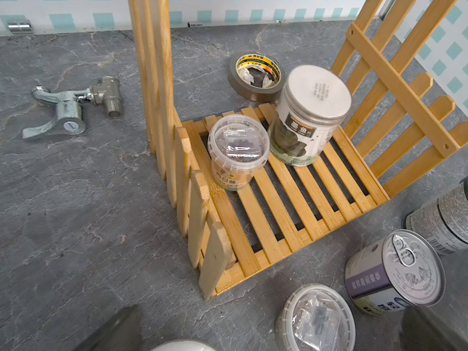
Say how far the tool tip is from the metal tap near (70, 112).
roughly 349 millimetres
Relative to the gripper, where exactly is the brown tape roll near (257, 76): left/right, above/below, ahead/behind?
Head 20 millimetres left, 10 millimetres up and 436 millimetres forward.
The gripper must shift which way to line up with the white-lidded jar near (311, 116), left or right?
Right, judging by the image.
